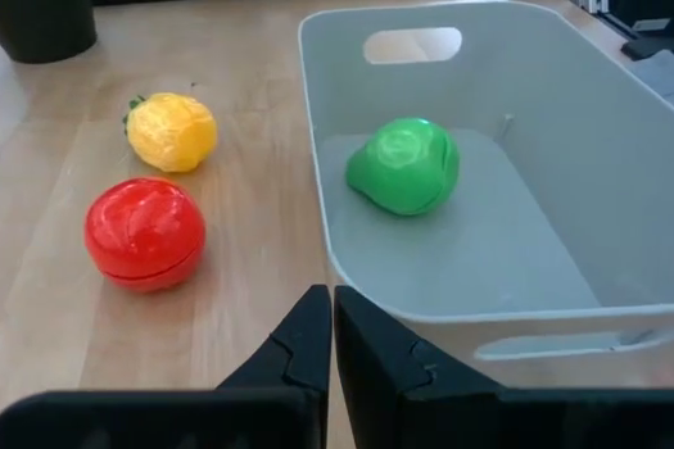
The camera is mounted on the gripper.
Input: What lateral correction lines the TCP up with the pale rounded-corner container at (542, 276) (mm)?
Output: Right 112 mm
Input: What lateral correction lines the TCP up with the dark round pot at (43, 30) (mm)?
Output: Left 226 mm
Input: Is moving up or moving down in the wrist cam view what aims the gripper at the dark round pot?
Output: Up
Input: Depth to the dark round pot, please. I need it in mm.
Output: 349 mm
Input: Range to the pale rounded-corner container (mm)?
Output: 206 mm
